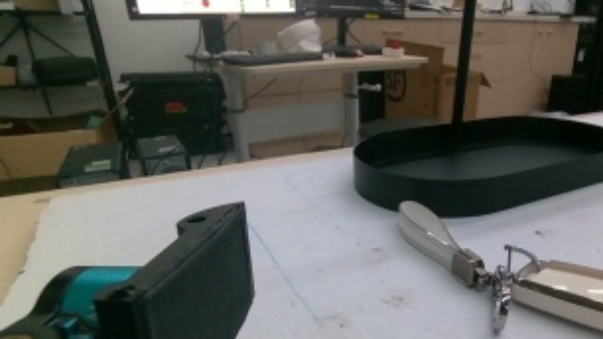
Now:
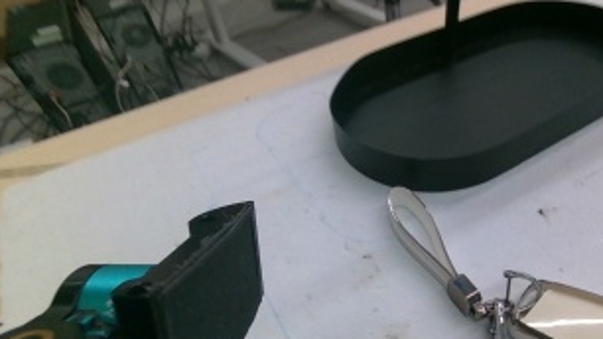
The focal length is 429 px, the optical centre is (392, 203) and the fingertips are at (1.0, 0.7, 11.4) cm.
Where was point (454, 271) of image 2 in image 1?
[458, 247]
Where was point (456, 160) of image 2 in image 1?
[460, 184]
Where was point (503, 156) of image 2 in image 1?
[502, 196]
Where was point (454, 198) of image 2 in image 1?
[458, 221]
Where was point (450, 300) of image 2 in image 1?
[454, 276]
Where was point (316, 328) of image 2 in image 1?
[324, 288]
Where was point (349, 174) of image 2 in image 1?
[365, 205]
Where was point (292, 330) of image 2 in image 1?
[301, 288]
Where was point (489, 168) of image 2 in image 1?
[490, 204]
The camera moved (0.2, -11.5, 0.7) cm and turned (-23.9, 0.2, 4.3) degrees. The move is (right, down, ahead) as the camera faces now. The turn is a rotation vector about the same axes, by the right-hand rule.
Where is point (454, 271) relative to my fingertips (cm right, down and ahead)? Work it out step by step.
Match in image 1: (458, 247)
Lens distortion: small
Without the rotation = (458, 247) rotated by (23.9, -0.2, -4.3) degrees = (456, 58)
Shift in y = 58 - 271 = -213 px
Pixels from centre = 58 - 203 = -145 px
Depth = (focal length · move down - pixels from centre · move ahead) / shift = (429 · (-11.5) - (-145) · 0.7) / (-213) = (-4933.5 - (-101.5)) / (-213) = -4832 / (-213) = 22.7 cm
Right of the camera = (x - centre x) · depth / focal length = (454 - 392) · 22.7 / 429 = 3.3 cm
Down from the camera = (y - centre y) · depth / focal length = (271 - 203) · 22.7 / 429 = 3.6 cm
From the fingertips = (right, down, depth) - fingertips = (3.3, 3.6, 22.7) - (1.0, 0.7, 11.4) = (2.3, 2.9, 11.3) cm
Between the fingers? no
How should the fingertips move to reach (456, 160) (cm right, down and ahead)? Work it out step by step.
Match in image 1: (460, 184)
Lens distortion: small
Without the rotation = (460, 184) rotated by (23.9, -0.2, -4.3) degrees = (457, -16)
Shift in y = -16 - 160 = -176 px
Pixels from centre = -16 - 203 = -219 px
Depth = (focal length · move down - pixels from centre · move ahead) / shift = (429 · (-11.5) - (-219) · 0.7) / (-176) = (-4933.5 - (-153.3)) / (-176) = -4780.2 / (-176) = 27.2 cm
Right of the camera = (x - centre x) · depth / focal length = (456 - 392) · 27.2 / 429 = 4.1 cm
Down from the camera = (y - centre y) · depth / focal length = (160 - 203) · 27.2 / 429 = -2.7 cm
From the fingertips = (right, down, depth) - fingertips = (4.1, -2.7, 27.2) - (1.0, 0.7, 11.4) = (3.1, -3.4, 15.8) cm
Between the fingers? no
